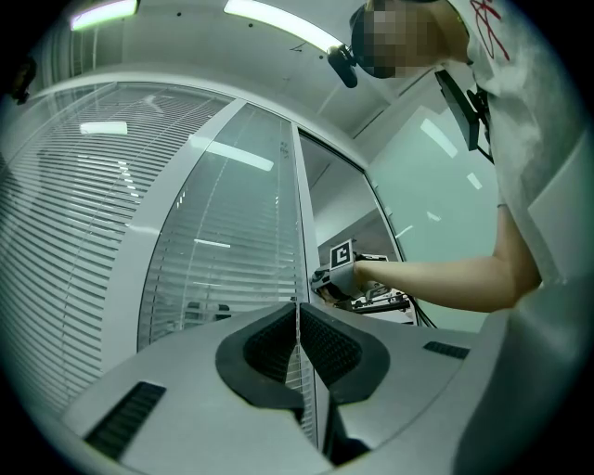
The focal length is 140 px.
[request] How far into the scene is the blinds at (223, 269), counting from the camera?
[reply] 11.9 in.
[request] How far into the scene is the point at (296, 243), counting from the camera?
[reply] 17.3 in.
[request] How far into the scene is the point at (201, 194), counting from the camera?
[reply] 13.4 in.
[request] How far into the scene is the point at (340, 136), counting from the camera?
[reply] 56.8 in.
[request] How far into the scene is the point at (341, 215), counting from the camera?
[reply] 86.6 in.
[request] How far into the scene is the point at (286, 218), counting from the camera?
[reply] 18.2 in.
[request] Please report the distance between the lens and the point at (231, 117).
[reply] 21.8 in.
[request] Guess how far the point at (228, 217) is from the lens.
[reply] 14.2 in.
